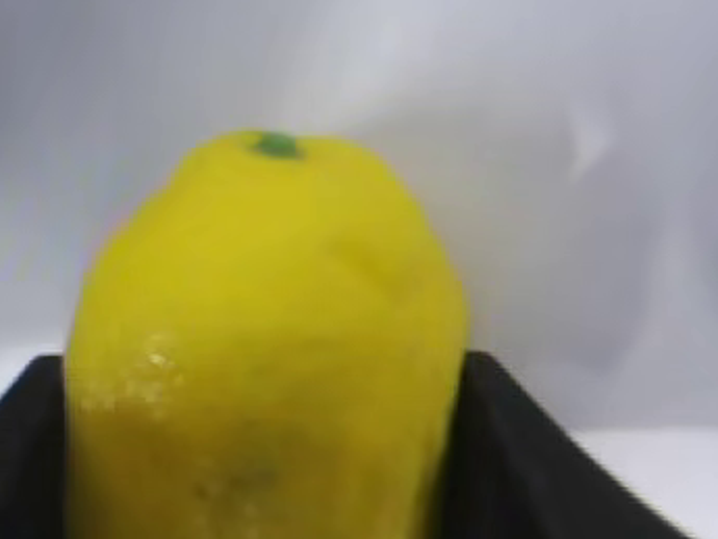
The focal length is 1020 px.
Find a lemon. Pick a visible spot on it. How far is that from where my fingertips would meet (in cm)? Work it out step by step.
Where the fingertips would meet: at (257, 424), depth ≈ 12.1 cm
Lemon: at (269, 340), depth ≈ 9.8 cm
Ahead = object depth − fingertip depth = 9.8 − 12.1 = -2.3 cm
Right of the fingertips ≈ 0.1 cm
Down from the fingertips ≈ -1.3 cm
Straight-line distance = √(ahead² + right² + down²) = √((-2.3)² + 0.1² + (-1.3)²) = 2.6 cm
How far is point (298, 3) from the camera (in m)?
0.136
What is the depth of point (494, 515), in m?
0.092
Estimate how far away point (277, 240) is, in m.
0.103
